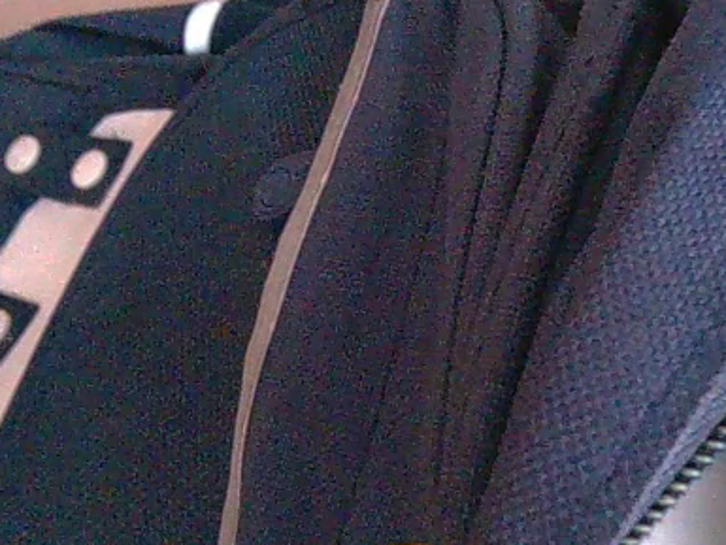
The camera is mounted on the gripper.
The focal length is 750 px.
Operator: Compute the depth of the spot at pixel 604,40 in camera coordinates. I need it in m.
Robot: 0.105
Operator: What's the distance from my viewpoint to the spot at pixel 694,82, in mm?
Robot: 72
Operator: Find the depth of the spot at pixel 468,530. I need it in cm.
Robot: 7.4
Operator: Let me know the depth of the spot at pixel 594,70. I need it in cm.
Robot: 10.1
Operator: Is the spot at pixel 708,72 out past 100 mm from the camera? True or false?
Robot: False
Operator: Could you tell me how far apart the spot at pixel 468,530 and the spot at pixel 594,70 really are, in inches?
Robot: 2.5
